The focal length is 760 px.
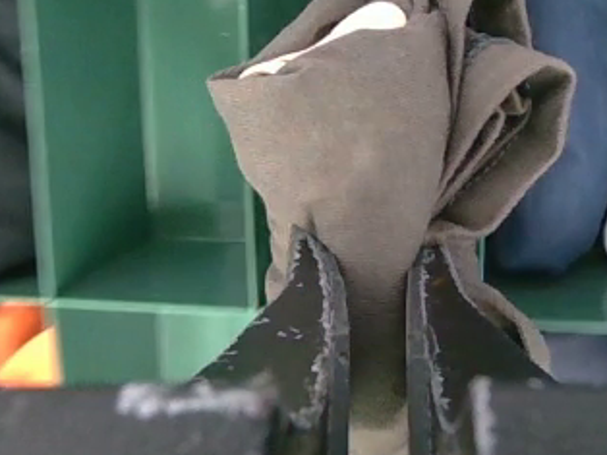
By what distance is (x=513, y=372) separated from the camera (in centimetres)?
8.2

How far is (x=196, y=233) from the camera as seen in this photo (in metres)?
0.273

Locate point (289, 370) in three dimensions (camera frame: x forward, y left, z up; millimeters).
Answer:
(85, 1, -15)

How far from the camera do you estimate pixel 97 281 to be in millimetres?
231

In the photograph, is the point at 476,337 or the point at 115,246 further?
the point at 115,246

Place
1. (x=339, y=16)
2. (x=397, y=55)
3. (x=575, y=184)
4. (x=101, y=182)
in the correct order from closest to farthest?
(x=397, y=55) → (x=339, y=16) → (x=575, y=184) → (x=101, y=182)

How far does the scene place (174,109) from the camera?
265mm

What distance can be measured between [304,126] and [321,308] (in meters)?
0.032

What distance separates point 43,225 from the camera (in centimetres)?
21.2

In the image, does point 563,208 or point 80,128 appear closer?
point 563,208

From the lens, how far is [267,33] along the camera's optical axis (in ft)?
0.662

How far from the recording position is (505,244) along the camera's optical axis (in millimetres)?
202

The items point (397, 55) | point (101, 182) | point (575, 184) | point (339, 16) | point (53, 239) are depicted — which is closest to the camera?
point (397, 55)

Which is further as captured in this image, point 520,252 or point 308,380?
point 520,252

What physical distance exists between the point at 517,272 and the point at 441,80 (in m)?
0.097

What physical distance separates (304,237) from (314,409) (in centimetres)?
5.9

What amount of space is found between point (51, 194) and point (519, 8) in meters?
0.136

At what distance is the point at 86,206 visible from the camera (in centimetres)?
23.1

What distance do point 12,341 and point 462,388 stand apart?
0.640ft

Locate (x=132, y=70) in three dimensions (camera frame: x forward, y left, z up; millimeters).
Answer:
(255, 56, 52)

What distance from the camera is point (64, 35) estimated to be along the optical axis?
8.42 inches

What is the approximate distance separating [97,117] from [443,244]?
13.9 centimetres

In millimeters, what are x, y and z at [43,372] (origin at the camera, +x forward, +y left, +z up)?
(233, 74, -41)
